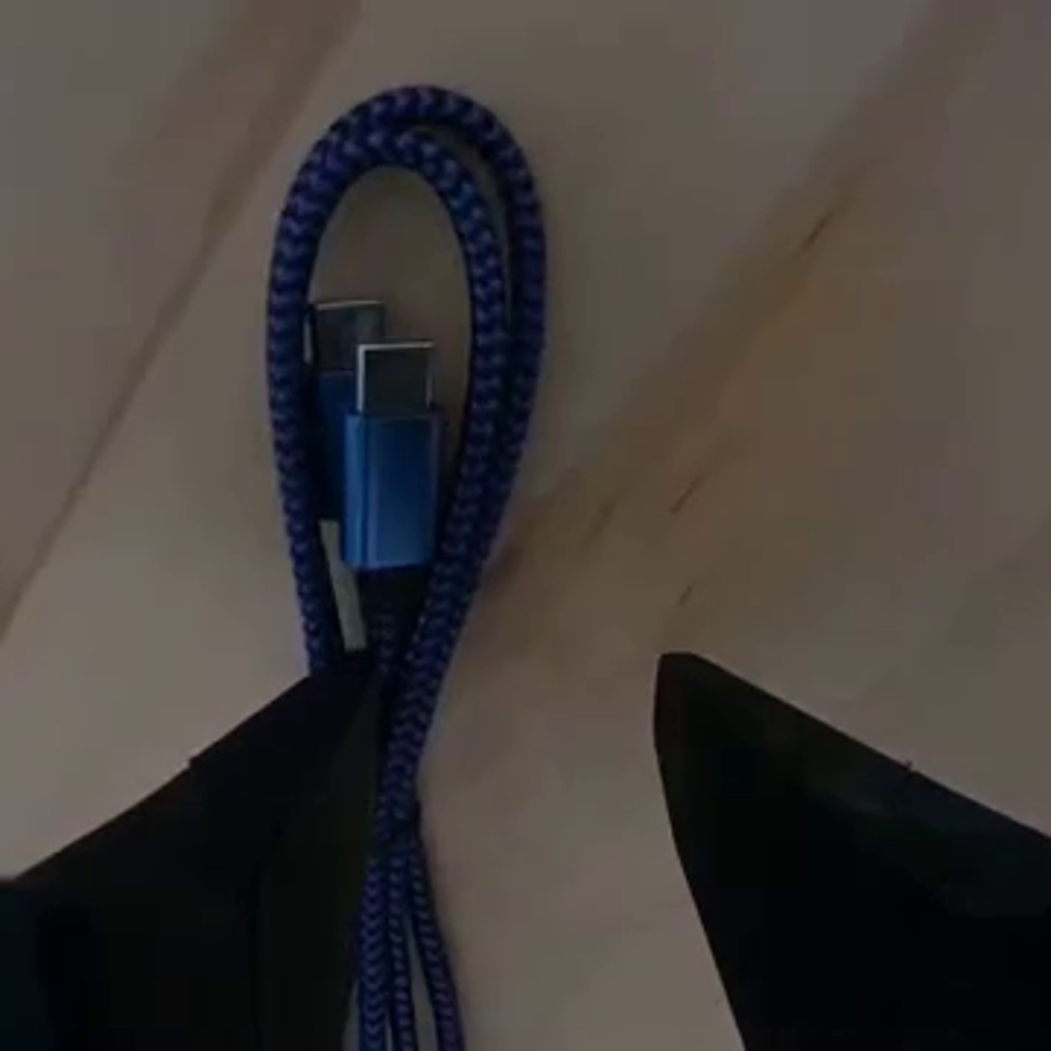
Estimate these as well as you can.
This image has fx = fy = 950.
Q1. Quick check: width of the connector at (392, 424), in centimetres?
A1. 1.0

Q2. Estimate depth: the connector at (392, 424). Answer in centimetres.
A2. 10.1

